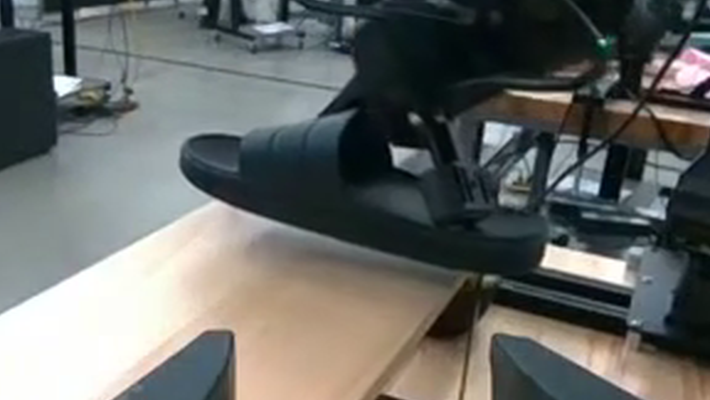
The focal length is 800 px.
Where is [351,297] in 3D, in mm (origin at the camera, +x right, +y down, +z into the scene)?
(-3, 58, 476)

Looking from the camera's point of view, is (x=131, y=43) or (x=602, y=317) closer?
(x=602, y=317)

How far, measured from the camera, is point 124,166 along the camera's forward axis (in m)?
3.66

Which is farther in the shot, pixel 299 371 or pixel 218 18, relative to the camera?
pixel 218 18

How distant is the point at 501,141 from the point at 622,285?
1.39 m

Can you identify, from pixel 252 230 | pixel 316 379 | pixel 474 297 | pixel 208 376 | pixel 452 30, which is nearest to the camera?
pixel 208 376

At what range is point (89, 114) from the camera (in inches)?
169.76

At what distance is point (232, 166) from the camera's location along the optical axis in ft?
1.71

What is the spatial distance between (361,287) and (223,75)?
4.95m

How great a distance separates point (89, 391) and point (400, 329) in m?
0.17

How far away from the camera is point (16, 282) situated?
2.55m

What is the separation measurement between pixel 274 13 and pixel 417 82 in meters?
5.55

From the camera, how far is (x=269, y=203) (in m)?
0.51

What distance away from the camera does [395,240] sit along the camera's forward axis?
0.49 m

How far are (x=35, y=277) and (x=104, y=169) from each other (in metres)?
1.09

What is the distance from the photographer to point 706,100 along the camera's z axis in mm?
1723

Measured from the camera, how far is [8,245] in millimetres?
2803

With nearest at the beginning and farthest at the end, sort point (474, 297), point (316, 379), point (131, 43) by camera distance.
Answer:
point (316, 379), point (474, 297), point (131, 43)

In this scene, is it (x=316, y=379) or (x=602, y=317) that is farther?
(x=602, y=317)

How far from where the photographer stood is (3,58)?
3.34m

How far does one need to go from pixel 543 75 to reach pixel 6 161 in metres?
3.47

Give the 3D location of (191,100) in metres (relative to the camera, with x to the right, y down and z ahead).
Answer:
(-0.997, -0.600, 4.799)

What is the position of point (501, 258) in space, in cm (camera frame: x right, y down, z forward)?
(8.6, 3.5, 48.0)
